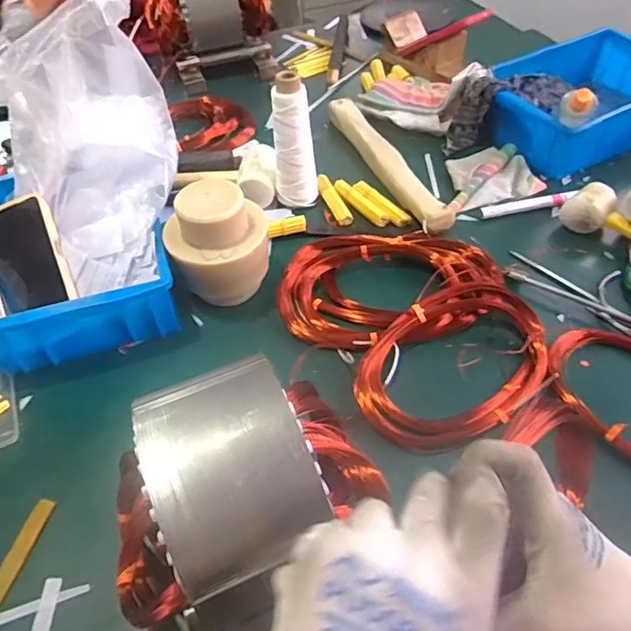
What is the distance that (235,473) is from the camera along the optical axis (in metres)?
0.28

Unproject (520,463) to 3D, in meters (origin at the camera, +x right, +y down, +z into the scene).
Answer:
(0.109, 0.079, 0.279)

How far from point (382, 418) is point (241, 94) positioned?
0.76 meters

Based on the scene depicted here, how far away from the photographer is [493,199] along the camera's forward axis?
0.72 meters

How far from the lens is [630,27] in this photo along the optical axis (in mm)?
1760

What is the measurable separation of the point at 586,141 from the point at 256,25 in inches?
24.68

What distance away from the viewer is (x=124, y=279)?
565 mm

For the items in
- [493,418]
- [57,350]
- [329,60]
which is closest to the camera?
[493,418]

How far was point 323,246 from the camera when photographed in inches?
25.30

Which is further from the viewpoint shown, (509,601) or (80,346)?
(80,346)

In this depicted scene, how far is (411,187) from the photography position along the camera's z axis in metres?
0.70

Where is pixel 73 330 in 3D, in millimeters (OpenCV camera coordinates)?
(-251, 16, 544)

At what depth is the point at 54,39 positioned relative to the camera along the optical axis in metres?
0.51

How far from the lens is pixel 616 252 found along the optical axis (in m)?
0.66

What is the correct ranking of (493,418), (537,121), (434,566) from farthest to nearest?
1. (537,121)
2. (493,418)
3. (434,566)

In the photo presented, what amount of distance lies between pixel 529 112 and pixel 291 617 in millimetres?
718

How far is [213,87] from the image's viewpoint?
3.329 feet

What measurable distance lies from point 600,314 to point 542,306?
0.199 feet

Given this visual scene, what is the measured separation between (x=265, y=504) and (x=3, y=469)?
0.34m

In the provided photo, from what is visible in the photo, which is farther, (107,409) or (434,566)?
(107,409)

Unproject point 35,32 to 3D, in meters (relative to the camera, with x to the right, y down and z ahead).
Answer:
(-0.274, -0.277, 0.513)

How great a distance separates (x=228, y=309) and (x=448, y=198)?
0.36m

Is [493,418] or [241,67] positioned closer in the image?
[493,418]
